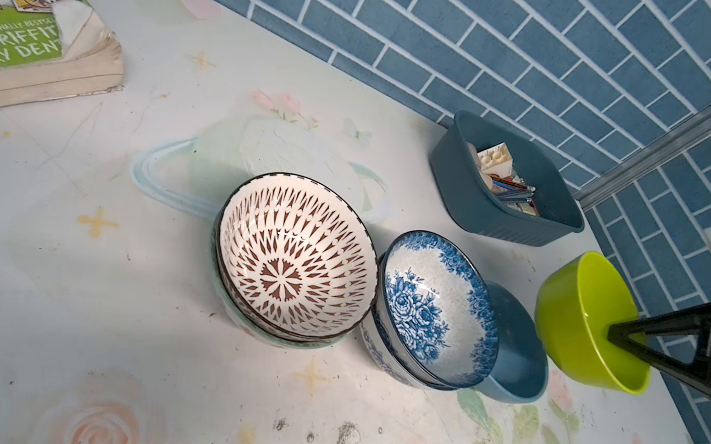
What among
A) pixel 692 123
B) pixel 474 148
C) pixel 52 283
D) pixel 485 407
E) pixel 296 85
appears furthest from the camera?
pixel 692 123

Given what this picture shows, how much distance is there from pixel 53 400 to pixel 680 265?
3.016 ft

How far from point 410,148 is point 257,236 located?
0.325 meters

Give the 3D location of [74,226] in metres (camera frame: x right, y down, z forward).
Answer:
(-0.189, 0.003, 0.224)

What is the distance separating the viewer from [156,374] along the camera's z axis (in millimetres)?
203

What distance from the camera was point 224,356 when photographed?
231mm

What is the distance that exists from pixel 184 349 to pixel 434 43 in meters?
0.515

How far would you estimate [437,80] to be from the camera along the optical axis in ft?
1.955

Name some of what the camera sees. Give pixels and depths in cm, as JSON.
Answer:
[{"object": "pale bowl", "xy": [272, 339], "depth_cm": 20.0}]

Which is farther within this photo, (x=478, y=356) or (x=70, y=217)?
(x=478, y=356)

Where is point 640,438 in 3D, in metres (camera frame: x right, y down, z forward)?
(0.387, 0.276, 0.470)

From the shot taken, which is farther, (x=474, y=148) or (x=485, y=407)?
(x=474, y=148)

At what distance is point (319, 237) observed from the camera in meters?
0.279

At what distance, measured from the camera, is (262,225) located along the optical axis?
0.261 metres

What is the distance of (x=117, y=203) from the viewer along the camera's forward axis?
24.8 cm

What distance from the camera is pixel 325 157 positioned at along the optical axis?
1.337ft

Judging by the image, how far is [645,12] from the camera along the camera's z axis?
554 millimetres

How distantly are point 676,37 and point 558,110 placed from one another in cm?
16.0
